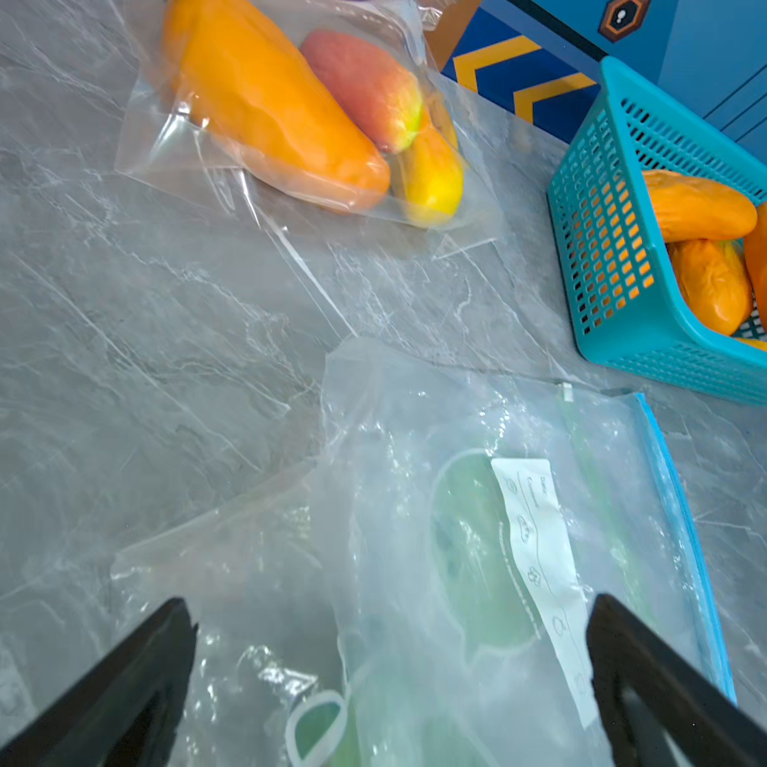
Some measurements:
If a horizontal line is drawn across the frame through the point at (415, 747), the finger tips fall above it.
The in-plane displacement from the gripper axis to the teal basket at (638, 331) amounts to 0.182 m to the right and 0.028 m down.
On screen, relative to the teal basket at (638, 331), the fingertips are lower.
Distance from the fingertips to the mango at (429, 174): 0.273 m.
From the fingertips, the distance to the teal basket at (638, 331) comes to 0.298 m.
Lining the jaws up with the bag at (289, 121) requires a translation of 0.060 m to the left and 0.099 m up.
